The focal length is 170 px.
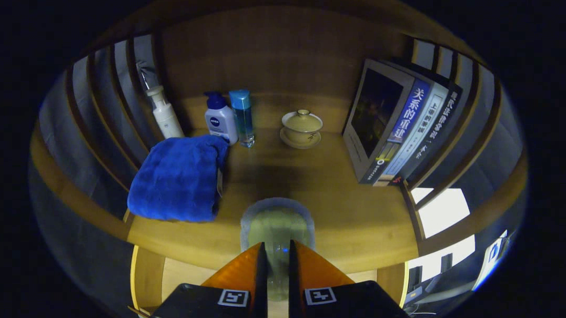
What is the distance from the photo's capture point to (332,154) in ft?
1.16

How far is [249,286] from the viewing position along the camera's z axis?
6.5cm

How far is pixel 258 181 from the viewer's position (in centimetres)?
29.5

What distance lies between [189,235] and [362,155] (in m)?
0.33

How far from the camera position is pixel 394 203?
264 mm

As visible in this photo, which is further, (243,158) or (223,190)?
(243,158)

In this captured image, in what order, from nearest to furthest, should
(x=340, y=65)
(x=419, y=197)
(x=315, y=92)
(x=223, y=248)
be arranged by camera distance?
(x=223, y=248) < (x=419, y=197) < (x=340, y=65) < (x=315, y=92)

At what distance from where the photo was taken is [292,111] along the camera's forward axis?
369 mm

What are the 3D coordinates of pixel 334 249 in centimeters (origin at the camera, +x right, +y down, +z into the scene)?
(7.5, 14.7, 20.6)

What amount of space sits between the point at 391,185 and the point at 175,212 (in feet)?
1.25

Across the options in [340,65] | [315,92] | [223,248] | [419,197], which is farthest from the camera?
[315,92]

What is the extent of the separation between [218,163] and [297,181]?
14.0cm

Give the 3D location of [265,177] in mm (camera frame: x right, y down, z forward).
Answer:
(-30, 37, 303)

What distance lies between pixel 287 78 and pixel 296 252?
1.075 ft

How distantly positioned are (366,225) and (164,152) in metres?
0.38

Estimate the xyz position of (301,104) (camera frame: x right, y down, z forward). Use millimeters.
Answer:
(39, -135, 354)

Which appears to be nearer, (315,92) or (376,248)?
(376,248)

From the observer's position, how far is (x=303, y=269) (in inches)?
3.24

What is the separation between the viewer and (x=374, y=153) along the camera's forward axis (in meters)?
0.25

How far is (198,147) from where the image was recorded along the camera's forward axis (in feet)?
0.81

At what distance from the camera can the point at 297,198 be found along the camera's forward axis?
0.27 metres

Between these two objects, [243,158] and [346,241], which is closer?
[346,241]

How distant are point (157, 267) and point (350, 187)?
448 millimetres
